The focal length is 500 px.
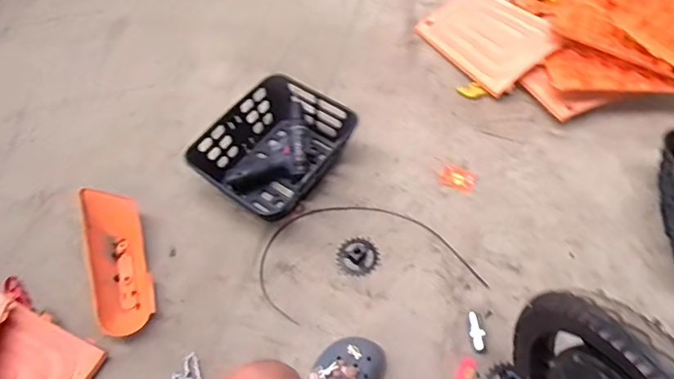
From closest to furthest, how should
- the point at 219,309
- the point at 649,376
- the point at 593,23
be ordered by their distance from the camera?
the point at 649,376
the point at 219,309
the point at 593,23

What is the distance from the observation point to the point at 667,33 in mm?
1196

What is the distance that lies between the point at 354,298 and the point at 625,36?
3.025 feet

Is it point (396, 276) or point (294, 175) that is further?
point (294, 175)

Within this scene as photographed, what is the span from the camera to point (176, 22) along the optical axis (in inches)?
59.72

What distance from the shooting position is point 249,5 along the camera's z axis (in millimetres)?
1556

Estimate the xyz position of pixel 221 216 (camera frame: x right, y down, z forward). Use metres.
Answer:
(-0.256, 0.061, 1.101)

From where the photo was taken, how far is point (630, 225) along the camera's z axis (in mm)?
1057

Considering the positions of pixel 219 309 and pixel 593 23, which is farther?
pixel 593 23

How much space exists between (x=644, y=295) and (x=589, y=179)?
0.268 meters

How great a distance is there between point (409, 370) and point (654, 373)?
0.471 metres

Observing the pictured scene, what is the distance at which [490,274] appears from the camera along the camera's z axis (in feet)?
3.265

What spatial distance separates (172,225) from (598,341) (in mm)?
849

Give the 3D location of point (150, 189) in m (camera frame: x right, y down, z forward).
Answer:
(-0.431, 0.001, 1.147)

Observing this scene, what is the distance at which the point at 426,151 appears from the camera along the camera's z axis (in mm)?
1182

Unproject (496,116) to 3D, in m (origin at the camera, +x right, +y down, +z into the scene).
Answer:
(0.391, -0.180, 1.223)

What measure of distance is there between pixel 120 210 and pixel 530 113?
0.983 meters

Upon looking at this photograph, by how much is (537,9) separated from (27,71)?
4.652 ft

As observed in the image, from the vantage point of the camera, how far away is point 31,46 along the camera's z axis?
1.434 m

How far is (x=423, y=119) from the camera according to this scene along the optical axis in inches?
48.78

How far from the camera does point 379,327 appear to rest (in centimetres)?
96.6

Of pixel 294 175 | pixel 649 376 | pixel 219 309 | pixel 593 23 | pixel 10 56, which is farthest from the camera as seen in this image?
pixel 10 56

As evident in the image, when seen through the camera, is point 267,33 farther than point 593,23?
Yes
